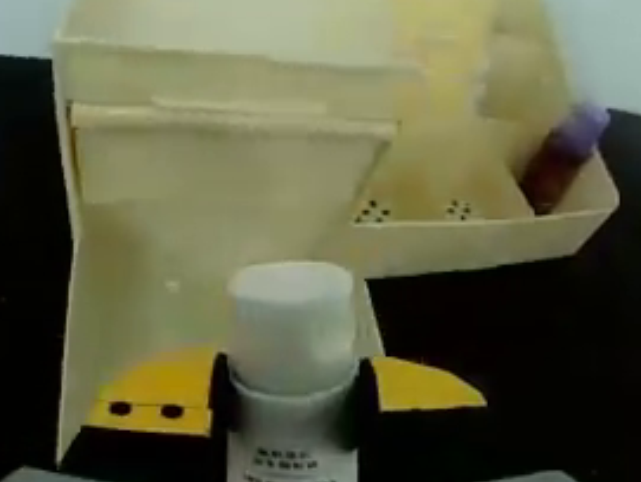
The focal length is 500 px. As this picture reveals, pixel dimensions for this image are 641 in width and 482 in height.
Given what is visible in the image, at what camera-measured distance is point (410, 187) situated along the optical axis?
0.34 m

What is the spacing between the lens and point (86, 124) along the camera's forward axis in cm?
15.9

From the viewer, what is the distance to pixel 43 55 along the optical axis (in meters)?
0.34

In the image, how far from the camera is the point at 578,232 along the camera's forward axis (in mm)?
331

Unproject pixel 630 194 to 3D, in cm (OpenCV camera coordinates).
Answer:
(32.3, -3.0, 44.9)

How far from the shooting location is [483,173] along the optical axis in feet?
1.14

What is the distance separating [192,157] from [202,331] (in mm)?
97

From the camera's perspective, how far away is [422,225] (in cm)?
26.4

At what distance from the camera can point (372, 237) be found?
0.26m

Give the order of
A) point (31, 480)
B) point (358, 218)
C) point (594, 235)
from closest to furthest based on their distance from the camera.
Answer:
1. point (31, 480)
2. point (358, 218)
3. point (594, 235)

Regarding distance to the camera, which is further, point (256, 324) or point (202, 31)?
point (202, 31)

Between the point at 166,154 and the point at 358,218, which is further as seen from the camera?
the point at 358,218

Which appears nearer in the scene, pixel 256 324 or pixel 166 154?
pixel 256 324

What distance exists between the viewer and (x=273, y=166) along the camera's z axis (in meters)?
0.20

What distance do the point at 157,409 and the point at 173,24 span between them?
12.5 centimetres

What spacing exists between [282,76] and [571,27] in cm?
43.0

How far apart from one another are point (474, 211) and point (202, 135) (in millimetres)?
236

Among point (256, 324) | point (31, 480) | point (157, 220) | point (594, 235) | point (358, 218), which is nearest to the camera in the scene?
point (31, 480)

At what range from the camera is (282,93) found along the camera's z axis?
0.17 m

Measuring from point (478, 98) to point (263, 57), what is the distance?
0.737 ft

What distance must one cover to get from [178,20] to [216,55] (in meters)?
0.02

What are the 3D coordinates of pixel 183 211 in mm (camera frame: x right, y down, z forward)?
(-60, -12, 213)

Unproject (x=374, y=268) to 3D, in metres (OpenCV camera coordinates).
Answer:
(0.031, 0.016, 0.290)
